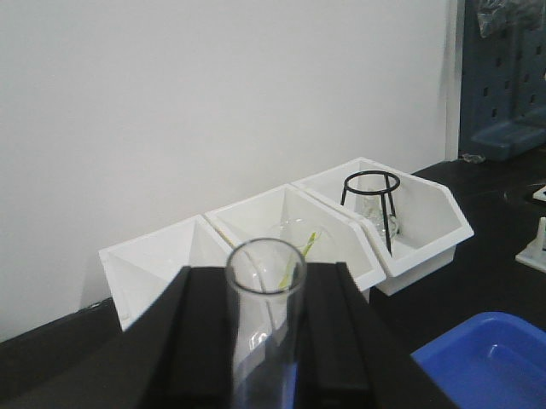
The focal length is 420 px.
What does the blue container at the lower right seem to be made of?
Smooth plastic
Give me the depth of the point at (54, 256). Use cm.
Along the camera's viewing axis, the point at (54, 256) is 62.8 cm out.
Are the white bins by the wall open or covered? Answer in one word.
Open
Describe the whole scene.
A row of white open bins stands on a dark surface against a pale wall, and one of them has a black ring-topped stand by it. A blue container sits at the lower right, and part of a blue-grey pegboard shows at the upper right. In the foreground, dark gripper fingers surround a pale, round-ended object that looks see-through.
